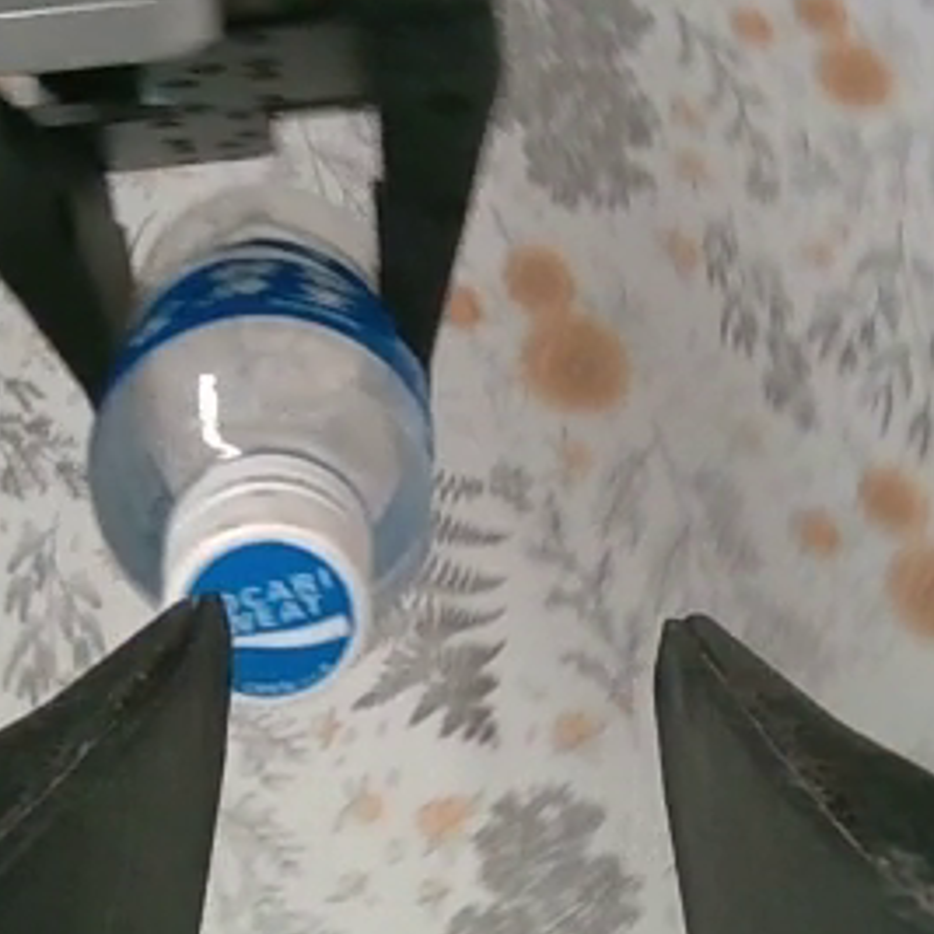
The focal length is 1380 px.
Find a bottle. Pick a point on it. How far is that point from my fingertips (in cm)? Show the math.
Where the fingertips would meet: pixel (441, 640), depth ~ 14.9 cm
Bottle: pixel (260, 460), depth ~ 21.0 cm
Ahead = object depth - fingertip depth = 21.0 - 14.9 = 6.1 cm
Right of the fingertips ~ -2.8 cm
Down from the fingertips ~ -2.0 cm
Straight-line distance = sqrt(ahead**2 + right**2 + down**2) = sqrt(6.1**2 + (-2.8)**2 + (-2.0)**2) = 7.0 cm
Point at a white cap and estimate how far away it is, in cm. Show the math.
Pixel: (267, 536)
Opposite edges: (267, 456), (267, 697)
Apparent size = 697 - 456 = 241 px
Actual size ~ 3.6 cm
Depth = focal length * actual size / apparent size = 1380 * 3.6 / 241 = 20.6 cm
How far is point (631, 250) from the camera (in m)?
0.603
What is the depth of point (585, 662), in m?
0.522
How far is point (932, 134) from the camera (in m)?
0.654
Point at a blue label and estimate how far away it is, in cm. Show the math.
Pixel: (292, 617)
Opposite edges: (248, 545), (313, 685)
Apparent size = sqrt((313 - 248)**2 + (685 - 545)**2) = 154 px
Actual size ~ 2.3 cm
Depth = focal length * actual size / apparent size = 1380 * 2.3 / 154 = 20.6 cm
